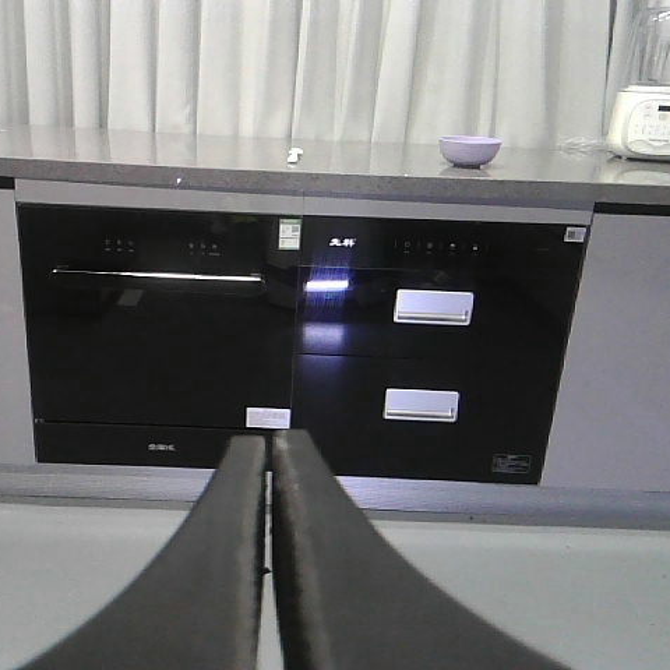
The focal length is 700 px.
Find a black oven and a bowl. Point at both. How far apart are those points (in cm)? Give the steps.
Black oven: at (161, 337), depth ≈ 151.4 cm
Bowl: at (471, 148), depth ≈ 146.2 cm
Offset in the image plane ≈ 76.7 cm
Depth offset = 151.4 - 146.2 = 5.2 cm
Total distance = √(offset in the image plane² + depth offset²) = √(76.7² + 5.2²) = 76.9 cm
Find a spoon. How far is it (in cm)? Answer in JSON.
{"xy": [295, 154], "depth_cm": 156.4}
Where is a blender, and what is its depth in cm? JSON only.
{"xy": [658, 98], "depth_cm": 167.6}
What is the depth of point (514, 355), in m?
1.519
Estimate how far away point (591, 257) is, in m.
1.435
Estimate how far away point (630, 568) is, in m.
1.521
